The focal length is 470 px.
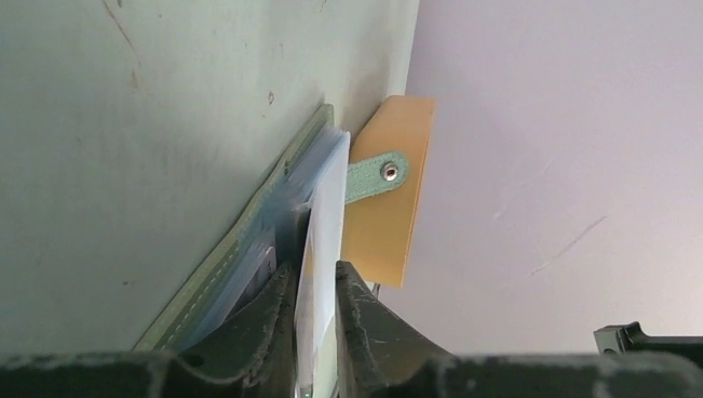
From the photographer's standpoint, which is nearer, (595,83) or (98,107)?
(98,107)

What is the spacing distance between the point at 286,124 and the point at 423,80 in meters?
0.57

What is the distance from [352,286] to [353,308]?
0.051 ft

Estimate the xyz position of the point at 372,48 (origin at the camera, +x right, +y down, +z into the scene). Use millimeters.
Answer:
(12, -95, 297)

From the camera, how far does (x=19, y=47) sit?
52 mm

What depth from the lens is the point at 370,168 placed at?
246mm

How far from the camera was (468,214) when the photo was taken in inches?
28.16

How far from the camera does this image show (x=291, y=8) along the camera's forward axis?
0.459 ft

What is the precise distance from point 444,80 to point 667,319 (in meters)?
0.47

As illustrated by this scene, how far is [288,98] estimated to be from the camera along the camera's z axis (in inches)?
6.01

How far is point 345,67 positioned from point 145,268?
0.554ft

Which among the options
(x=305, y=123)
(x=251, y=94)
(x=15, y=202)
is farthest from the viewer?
(x=305, y=123)

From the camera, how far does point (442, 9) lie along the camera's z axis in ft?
2.19

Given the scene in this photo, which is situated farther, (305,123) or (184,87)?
(305,123)

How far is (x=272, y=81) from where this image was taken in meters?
0.14

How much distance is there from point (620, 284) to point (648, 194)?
0.445ft

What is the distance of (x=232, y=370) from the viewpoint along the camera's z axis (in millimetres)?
66

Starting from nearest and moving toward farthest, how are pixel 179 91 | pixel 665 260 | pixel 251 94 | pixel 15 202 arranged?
pixel 15 202 < pixel 179 91 < pixel 251 94 < pixel 665 260

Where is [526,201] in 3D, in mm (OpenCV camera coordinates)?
(254, 4, 696)

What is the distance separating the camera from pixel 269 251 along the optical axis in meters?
0.13

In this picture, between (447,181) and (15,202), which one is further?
(447,181)

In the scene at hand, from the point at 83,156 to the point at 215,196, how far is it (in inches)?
1.82

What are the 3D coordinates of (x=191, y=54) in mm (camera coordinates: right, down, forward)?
(-31, -28, 89)
